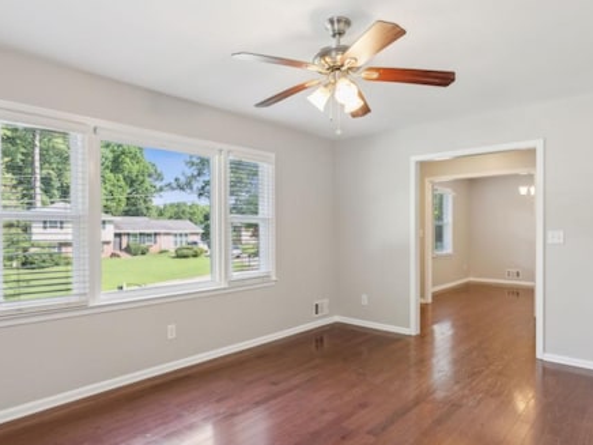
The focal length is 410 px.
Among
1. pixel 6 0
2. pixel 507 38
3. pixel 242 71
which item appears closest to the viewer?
pixel 6 0

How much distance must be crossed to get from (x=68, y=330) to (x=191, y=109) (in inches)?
85.2

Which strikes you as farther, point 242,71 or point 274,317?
point 274,317

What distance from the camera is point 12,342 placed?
2.72 meters

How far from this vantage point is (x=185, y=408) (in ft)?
9.41

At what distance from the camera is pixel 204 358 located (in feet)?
12.7

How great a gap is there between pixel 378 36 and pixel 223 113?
246cm

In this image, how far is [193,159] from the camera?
392 centimetres

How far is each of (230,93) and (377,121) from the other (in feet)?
5.73

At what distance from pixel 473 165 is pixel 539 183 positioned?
270cm

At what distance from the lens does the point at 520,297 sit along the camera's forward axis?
713 centimetres

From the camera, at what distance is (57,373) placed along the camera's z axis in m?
2.91

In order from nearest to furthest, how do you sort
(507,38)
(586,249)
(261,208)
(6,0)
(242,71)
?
(6,0) → (507,38) → (242,71) → (586,249) → (261,208)

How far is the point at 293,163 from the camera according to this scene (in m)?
4.88

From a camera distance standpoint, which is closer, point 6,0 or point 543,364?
point 6,0

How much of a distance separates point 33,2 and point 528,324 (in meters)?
5.91

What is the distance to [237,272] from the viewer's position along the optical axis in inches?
168

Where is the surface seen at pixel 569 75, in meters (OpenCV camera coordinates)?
(2.12, -1.14, 3.18)

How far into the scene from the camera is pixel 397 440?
2.43 m

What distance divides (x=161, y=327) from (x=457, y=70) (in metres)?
3.20

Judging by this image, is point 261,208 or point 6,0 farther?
point 261,208

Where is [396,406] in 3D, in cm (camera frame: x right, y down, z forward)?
(72, 133, 290)

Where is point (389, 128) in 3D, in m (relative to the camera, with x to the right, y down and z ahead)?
(1.11, -1.11, 4.85)
